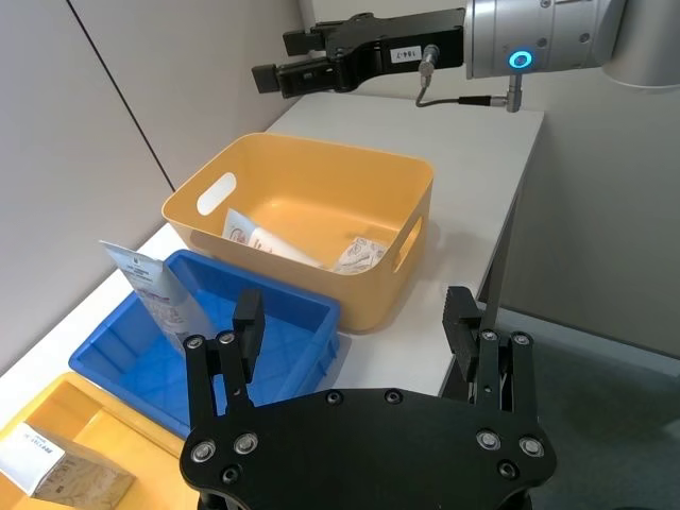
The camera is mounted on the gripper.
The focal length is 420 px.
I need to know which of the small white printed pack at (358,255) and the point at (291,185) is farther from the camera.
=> Looks like the point at (291,185).
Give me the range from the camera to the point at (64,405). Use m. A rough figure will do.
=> The depth is 0.42 m.
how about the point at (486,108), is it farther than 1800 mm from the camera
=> no
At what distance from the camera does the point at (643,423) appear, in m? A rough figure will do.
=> It's 0.98 m away.
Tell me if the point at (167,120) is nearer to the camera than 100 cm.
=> yes
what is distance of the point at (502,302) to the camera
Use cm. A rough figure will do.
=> Roughly 113 cm from the viewpoint.
